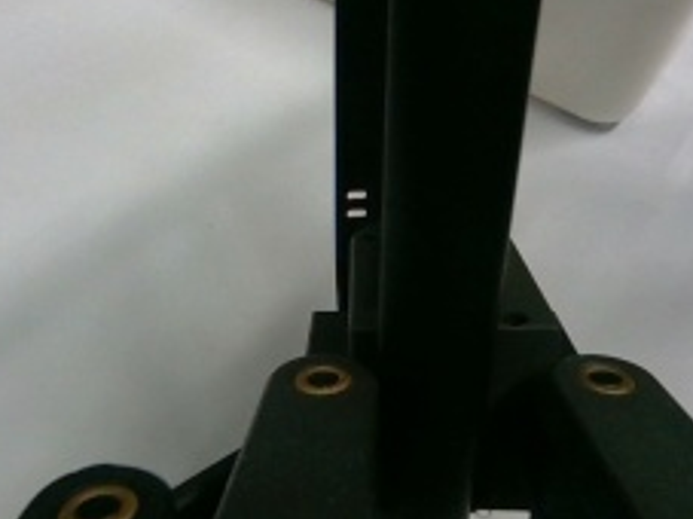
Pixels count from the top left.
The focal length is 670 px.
Q: Is the point at (544, 480) less than 10 cm from the camera?
A: yes
Q: Tell me the distance between the point at (38, 196) and the point at (184, 99).
A: Just about 7.9 cm.
Q: Let me know whether the point at (471, 261) is farther from the camera than 20 cm.
A: no
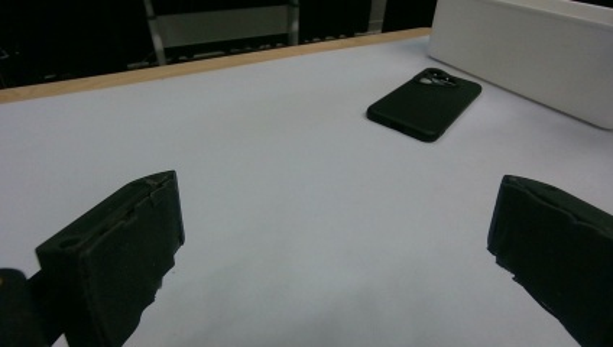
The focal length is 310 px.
Q: Is the point at (198, 86) less than 20 cm from the camera?
A: no
Q: Tell me the distance between the point at (198, 86) and the point at (71, 123).
A: Just about 13.4 cm.
Q: Let me know whether the point at (107, 13) is farther from the camera than 300 cm.
A: no
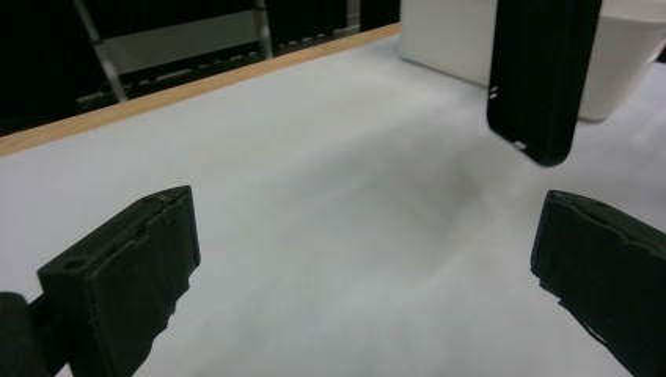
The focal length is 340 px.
Q: Is the point at (658, 241) less than 10 cm from the camera?
A: yes
Q: Tell me the distance between the point at (117, 264) and the point at (146, 362).
A: Just about 13.8 cm.
Q: Let me know whether the point at (228, 228) is farther from the camera than 20 cm.
A: yes
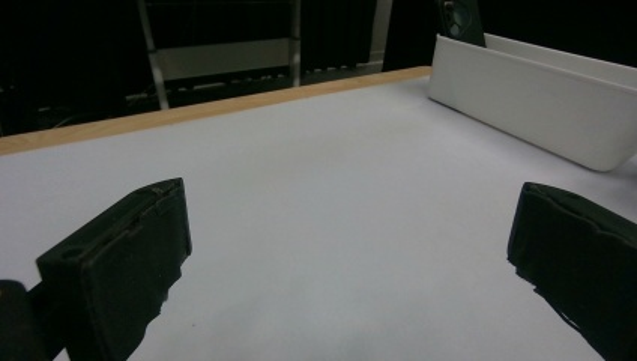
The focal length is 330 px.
Q: Is the point at (448, 185) less than 44 cm from the camera?
A: yes
Q: Tell me the distance between the point at (546, 100) and the point at (448, 185).
A: Just about 17.4 cm.
Q: Let me know whether the point at (541, 97) is farther from the camera than 20 cm.
A: yes
